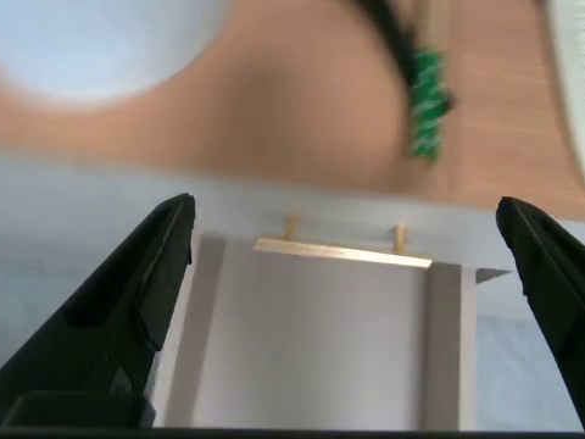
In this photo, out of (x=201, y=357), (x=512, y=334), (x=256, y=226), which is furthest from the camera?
(x=512, y=334)

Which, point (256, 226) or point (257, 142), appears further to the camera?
point (256, 226)

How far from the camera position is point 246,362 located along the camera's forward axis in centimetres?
59.0

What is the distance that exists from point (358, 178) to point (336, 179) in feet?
0.040

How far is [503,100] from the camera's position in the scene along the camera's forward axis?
0.755 feet

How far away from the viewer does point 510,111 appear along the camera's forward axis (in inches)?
8.97

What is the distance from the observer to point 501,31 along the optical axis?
24.3cm

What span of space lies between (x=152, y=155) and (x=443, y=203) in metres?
0.162

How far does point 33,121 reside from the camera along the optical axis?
0.756 feet

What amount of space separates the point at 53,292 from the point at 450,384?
0.904 metres

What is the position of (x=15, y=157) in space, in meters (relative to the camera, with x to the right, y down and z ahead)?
(-0.153, -0.034, 0.229)

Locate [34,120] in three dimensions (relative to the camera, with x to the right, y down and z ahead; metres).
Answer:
(-0.143, -0.056, 0.230)

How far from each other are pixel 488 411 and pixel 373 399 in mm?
474

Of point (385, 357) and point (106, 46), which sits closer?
point (106, 46)

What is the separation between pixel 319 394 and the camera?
578 mm

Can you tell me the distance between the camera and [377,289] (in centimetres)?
60.4

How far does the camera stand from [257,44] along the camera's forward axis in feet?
0.812

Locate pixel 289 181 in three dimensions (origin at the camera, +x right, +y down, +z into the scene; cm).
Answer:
(-0.1, -2.1, 21.9)

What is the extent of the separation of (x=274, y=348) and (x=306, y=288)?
10.0cm

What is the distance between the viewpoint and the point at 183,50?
0.777 feet

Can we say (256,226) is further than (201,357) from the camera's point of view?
No

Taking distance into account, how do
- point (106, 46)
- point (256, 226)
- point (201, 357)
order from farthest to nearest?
point (201, 357) > point (256, 226) > point (106, 46)

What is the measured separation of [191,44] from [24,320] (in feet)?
3.190
